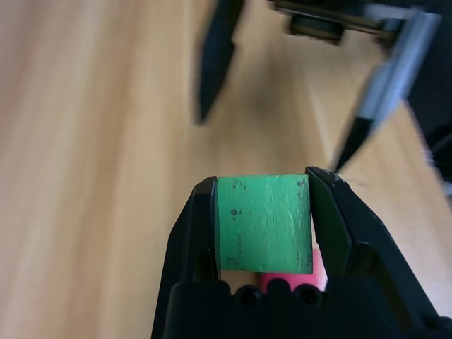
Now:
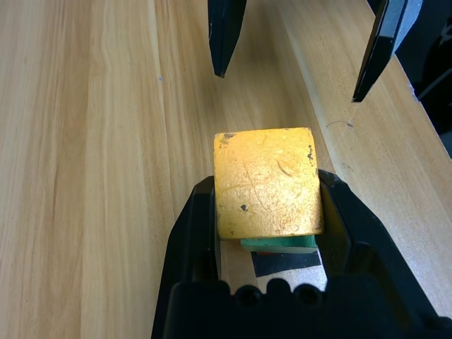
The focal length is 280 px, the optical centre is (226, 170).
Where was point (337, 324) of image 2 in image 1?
on the gripper
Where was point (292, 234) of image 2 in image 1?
hidden
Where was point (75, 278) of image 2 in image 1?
[94, 299]
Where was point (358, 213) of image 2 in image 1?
on the gripper
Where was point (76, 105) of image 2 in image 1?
[112, 140]
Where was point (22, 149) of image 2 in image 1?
[62, 175]
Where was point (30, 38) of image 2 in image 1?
[80, 78]
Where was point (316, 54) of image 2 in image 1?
[330, 112]
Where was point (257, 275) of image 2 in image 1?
hidden
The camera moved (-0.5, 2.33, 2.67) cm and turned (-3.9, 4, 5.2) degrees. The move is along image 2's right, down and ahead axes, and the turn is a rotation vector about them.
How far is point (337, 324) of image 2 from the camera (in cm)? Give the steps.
Match in image 1: it moves with the camera, so can't triangulate
Estimated depth ≈ 5.3 cm
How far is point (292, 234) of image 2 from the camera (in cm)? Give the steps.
Match in image 1: hidden, so can't triangulate
Estimated depth ≈ 10.1 cm
